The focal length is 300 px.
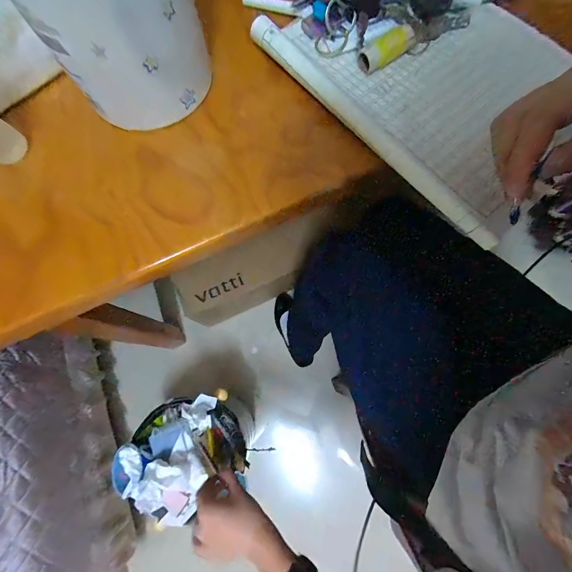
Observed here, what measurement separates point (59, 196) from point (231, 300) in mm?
571

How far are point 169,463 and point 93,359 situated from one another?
0.431m

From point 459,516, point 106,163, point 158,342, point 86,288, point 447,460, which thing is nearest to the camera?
point 86,288

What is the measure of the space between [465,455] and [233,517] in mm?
291

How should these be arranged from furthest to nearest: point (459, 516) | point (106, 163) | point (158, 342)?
point (158, 342) → point (459, 516) → point (106, 163)

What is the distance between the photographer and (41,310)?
0.716ft

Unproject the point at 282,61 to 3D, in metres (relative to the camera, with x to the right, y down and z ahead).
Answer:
(-0.003, -0.188, 0.252)

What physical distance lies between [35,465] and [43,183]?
57.2 centimetres

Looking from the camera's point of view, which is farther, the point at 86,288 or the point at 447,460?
the point at 447,460

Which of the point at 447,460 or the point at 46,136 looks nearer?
the point at 46,136

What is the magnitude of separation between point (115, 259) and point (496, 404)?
0.424 meters

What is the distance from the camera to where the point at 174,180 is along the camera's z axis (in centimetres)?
24.8

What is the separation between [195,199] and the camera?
0.244 m

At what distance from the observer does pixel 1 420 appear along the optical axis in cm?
52.1

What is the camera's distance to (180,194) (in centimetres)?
24.6

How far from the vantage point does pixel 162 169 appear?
0.248 metres

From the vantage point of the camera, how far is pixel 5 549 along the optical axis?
18.60 inches

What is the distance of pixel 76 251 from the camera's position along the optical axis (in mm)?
234

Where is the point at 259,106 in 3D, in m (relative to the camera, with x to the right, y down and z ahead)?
(-0.024, -0.159, 0.266)

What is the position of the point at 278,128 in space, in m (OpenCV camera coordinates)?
(-0.006, -0.136, 0.260)

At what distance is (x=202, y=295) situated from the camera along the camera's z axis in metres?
0.778

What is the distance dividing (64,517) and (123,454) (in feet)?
0.619
